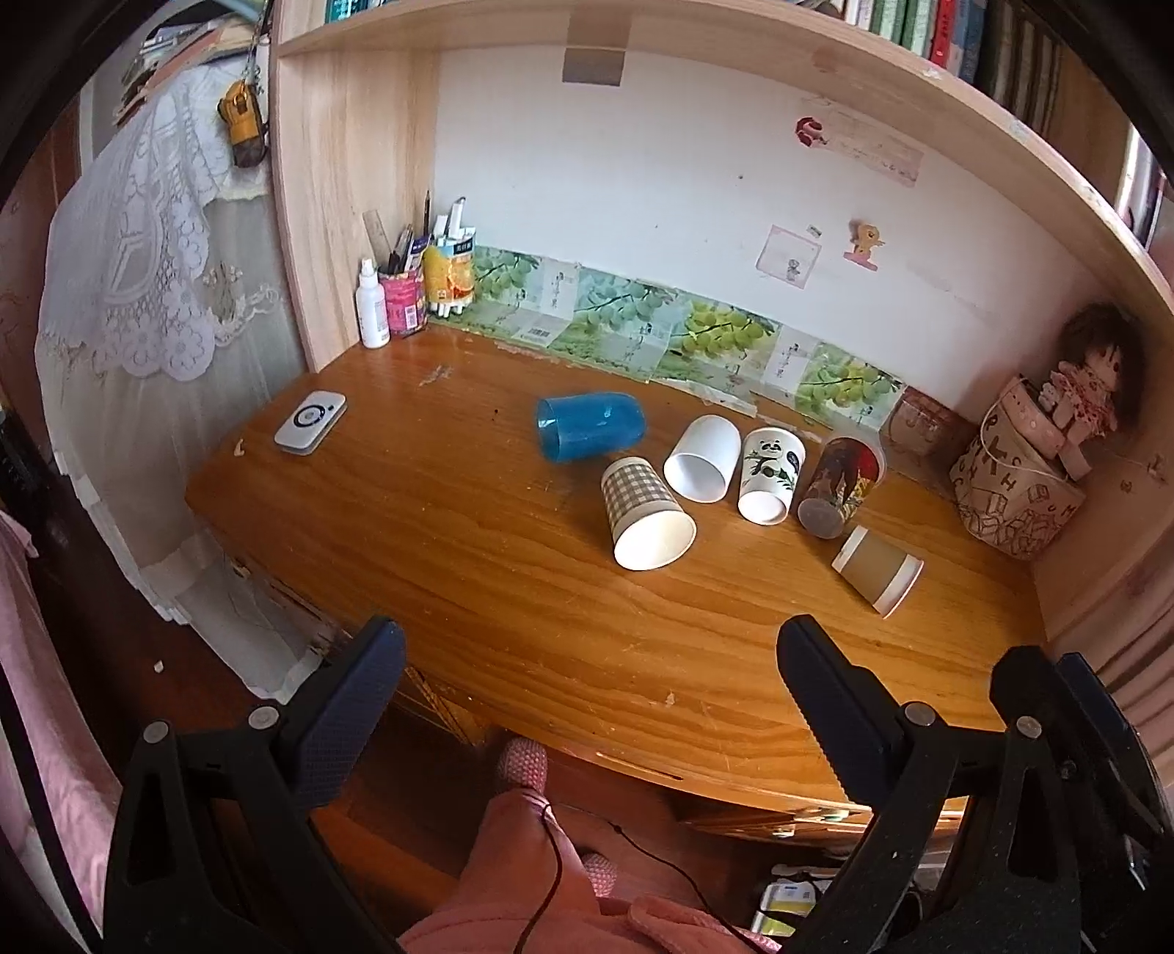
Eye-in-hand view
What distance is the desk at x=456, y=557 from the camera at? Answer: around 0.374 m
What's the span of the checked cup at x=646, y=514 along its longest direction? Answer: around 0.101 m
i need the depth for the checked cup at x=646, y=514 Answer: around 0.347 m
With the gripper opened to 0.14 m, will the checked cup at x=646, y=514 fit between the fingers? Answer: yes
